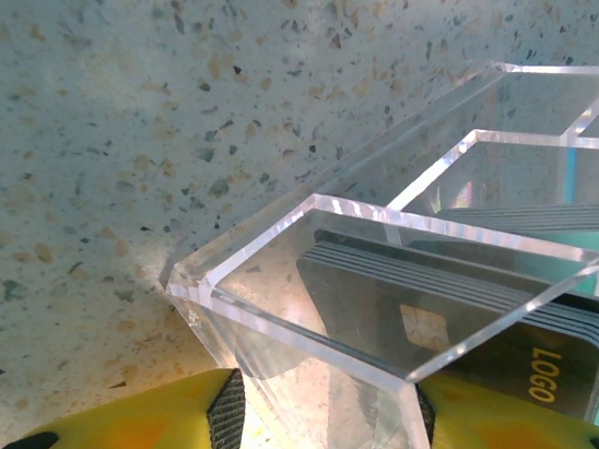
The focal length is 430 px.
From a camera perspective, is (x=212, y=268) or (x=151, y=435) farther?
(x=212, y=268)

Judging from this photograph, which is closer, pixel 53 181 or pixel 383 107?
pixel 53 181

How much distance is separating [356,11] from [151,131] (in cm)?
4.4

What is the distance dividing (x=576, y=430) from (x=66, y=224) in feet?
0.276

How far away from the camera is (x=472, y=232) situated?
76mm

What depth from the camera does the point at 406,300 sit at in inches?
2.87

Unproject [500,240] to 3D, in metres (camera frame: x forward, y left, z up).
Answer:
(0.073, -0.035, -0.003)

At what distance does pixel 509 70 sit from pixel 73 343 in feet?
0.388

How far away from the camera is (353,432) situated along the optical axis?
76mm

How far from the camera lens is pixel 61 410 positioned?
80mm

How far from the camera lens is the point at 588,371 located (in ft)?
0.208

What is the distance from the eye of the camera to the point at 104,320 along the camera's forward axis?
78 millimetres

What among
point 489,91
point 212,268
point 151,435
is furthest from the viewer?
point 489,91

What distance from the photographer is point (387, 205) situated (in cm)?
9.6

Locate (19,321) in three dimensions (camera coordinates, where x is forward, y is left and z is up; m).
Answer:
(0.070, 0.046, -0.016)

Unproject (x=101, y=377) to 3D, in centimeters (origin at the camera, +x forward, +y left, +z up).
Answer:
(8.2, 3.8, -2.9)

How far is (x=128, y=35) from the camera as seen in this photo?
0.203 feet

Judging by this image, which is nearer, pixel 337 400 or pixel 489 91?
pixel 337 400

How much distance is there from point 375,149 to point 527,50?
5.4 cm

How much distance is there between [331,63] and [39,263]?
0.201 feet

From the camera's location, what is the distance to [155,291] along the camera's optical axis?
0.081 metres

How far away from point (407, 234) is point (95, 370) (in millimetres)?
65

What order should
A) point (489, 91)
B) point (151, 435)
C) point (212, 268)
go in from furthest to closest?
point (489, 91)
point (212, 268)
point (151, 435)
